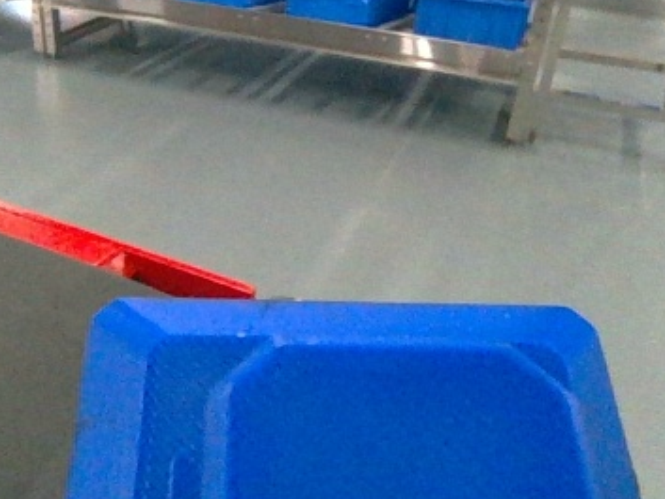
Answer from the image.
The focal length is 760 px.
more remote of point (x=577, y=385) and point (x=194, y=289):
Point (x=194, y=289)
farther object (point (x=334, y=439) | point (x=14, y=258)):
Point (x=14, y=258)
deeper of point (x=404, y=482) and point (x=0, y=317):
Point (x=0, y=317)
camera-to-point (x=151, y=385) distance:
6.3cm
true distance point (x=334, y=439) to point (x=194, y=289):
44.9cm
